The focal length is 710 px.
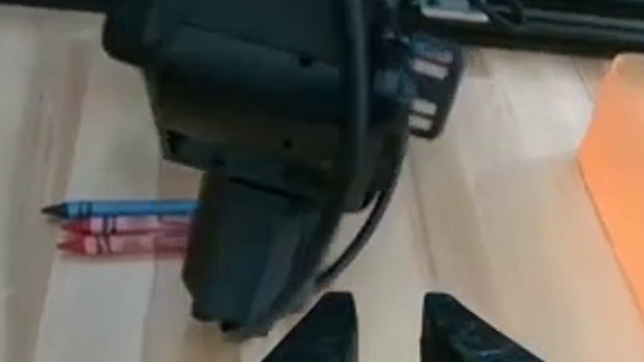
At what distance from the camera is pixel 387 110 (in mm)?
207

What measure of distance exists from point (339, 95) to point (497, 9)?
0.346 metres

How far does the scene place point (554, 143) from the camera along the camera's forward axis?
0.451m

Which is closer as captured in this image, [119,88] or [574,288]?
[574,288]

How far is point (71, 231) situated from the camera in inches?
13.54

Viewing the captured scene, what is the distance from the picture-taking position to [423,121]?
15.16 inches

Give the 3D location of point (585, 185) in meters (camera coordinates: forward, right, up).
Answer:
(0.430, 0.159, -0.003)

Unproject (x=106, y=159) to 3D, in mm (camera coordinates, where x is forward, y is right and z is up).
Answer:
(380, -113, 11)

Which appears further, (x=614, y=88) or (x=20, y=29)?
(x=20, y=29)

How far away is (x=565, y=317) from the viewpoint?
1.175 ft

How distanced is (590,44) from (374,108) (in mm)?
369

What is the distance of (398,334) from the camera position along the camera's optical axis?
335 mm

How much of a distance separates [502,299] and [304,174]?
162 mm

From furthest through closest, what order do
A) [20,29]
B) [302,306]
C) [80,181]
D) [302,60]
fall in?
[20,29] > [80,181] > [302,306] > [302,60]

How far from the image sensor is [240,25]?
197 millimetres

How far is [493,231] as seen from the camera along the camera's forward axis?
391 mm

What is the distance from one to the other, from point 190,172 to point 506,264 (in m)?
0.174

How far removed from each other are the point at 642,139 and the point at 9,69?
1.153 feet

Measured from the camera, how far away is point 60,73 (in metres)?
0.420

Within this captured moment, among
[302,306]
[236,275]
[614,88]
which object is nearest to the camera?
[236,275]

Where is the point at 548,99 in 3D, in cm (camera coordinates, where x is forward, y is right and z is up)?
(48.1, 15.2, 5.4)

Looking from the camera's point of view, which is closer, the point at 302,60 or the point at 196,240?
the point at 302,60

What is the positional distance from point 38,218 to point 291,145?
187mm
